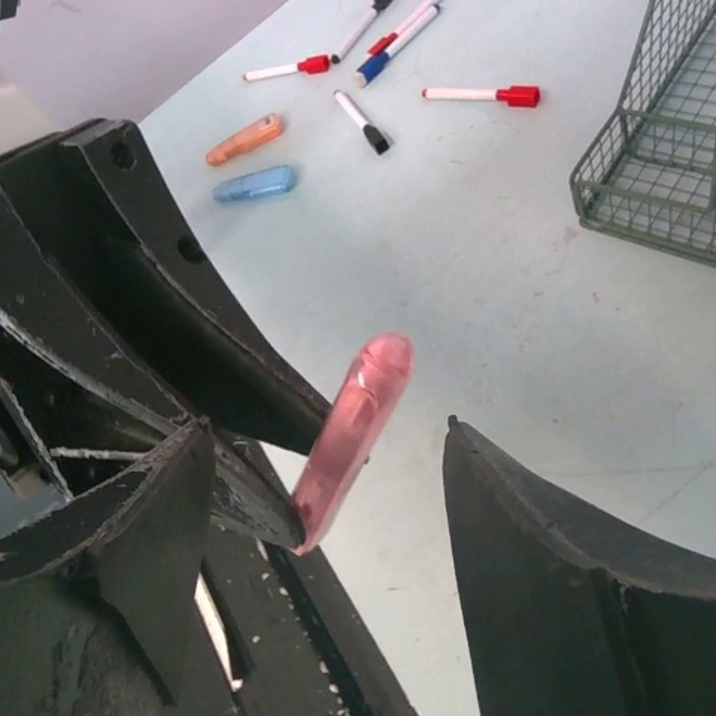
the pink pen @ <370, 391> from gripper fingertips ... 0.8 inches.
